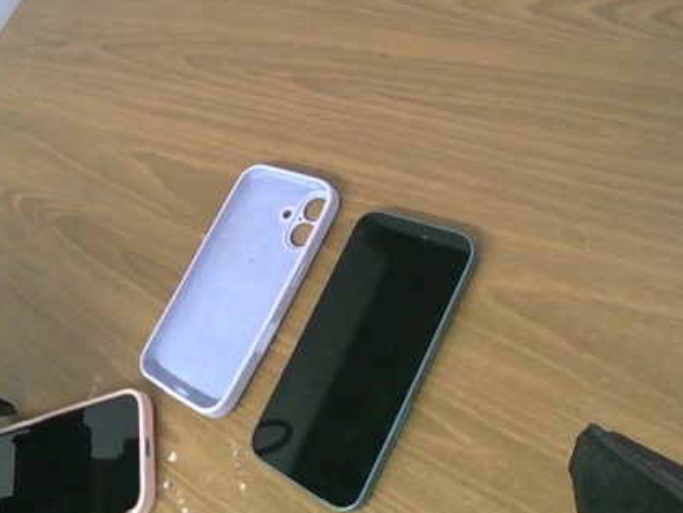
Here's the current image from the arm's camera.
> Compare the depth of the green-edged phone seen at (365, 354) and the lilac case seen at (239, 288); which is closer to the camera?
the green-edged phone
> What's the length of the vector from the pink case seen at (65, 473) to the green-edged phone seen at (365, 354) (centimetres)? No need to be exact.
roughly 20cm
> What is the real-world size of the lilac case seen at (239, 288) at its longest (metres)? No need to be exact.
roughly 0.15m
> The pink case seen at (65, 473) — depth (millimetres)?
roughly 386mm
